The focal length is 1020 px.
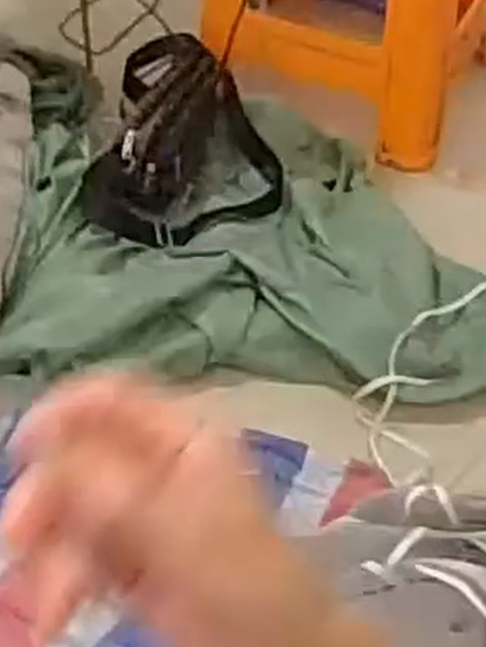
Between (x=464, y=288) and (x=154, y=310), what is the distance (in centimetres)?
36.9

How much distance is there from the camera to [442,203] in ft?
4.461

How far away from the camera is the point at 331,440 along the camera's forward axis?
1.067 m

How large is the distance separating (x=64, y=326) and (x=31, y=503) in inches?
30.28

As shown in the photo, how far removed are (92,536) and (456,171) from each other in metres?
1.117

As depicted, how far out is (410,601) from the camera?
91.3cm

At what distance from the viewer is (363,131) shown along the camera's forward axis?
135.9 centimetres

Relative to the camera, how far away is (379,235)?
1.195m

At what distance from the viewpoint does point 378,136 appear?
1363 mm

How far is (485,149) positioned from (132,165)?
18.63 inches

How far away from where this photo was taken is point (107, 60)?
1425mm

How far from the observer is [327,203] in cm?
123.5

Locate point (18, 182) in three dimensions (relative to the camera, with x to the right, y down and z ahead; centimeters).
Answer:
(-25.6, -16.1, 116.5)

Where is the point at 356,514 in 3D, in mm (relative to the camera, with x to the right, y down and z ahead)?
(105, 177, 946)

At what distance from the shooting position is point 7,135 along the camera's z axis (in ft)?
3.995

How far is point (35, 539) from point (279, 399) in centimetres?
78.9

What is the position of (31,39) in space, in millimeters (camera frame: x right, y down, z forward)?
(-337, -452, 1618)
